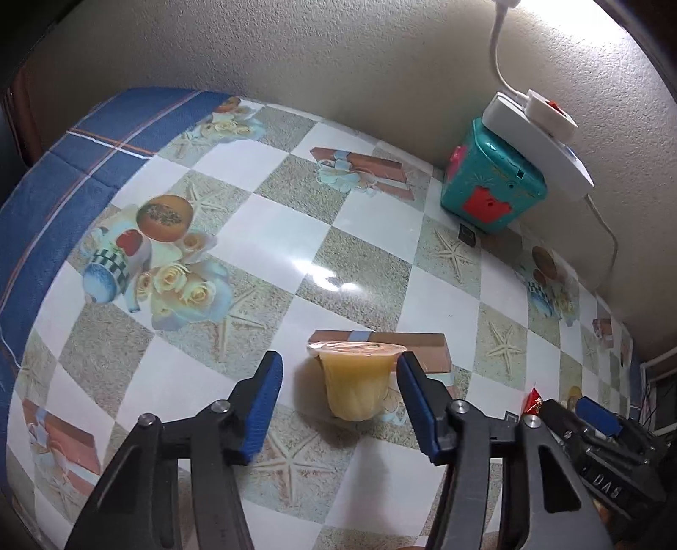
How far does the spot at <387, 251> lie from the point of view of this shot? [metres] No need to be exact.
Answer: I'd say 0.19 m.
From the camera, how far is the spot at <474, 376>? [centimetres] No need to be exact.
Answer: Its depth is about 16 cm.
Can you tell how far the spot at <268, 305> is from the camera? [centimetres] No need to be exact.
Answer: Around 15 cm.
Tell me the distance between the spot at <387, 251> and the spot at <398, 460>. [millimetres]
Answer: Just about 143 mm.
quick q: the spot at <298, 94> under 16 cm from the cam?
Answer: No.
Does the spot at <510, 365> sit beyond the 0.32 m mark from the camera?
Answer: No.
